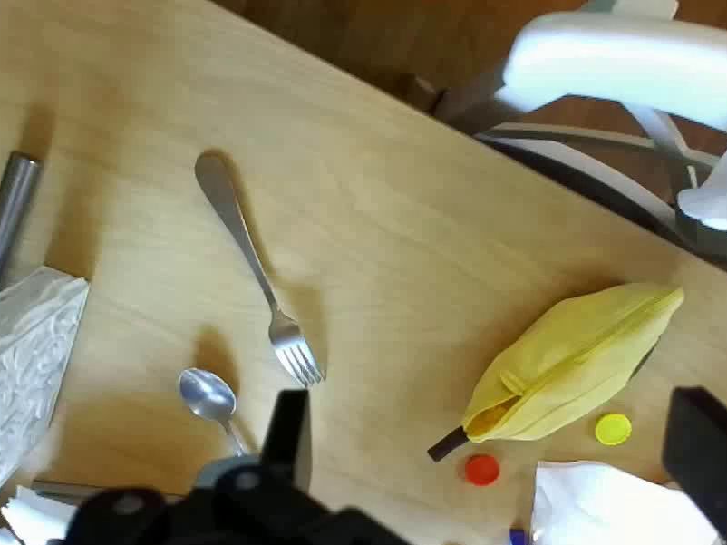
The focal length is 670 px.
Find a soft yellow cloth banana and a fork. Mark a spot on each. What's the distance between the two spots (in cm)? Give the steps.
Soft yellow cloth banana: at (567, 365), depth ~ 53.7 cm
Fork: at (212, 173), depth ~ 50.8 cm
Offset across the image ~ 31.6 cm
Depth offset = 53.7 - 50.8 = 2.9 cm
Total distance = sqrt(offset across the image**2 + depth offset**2) = sqrt(31.6**2 + 2.9**2) = 31.7 cm
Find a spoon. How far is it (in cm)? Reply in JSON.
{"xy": [208, 395], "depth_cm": 57.1}
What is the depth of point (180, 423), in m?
0.600
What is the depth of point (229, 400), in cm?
57.8
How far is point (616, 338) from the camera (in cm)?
51.8
